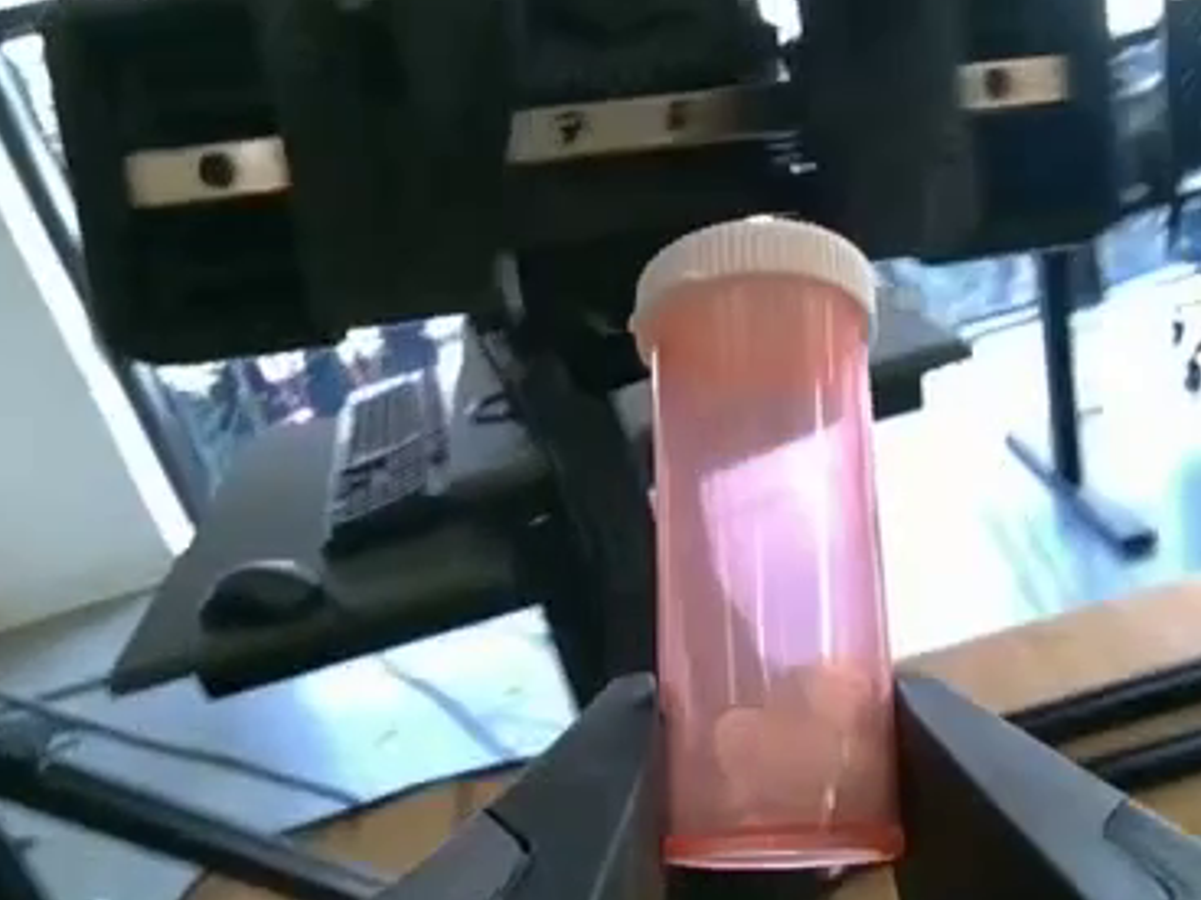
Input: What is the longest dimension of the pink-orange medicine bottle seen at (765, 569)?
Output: 2.5 in
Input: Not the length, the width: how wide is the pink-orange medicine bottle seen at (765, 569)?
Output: 0.9 in
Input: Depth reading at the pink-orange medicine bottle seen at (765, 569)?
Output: 3.9 in
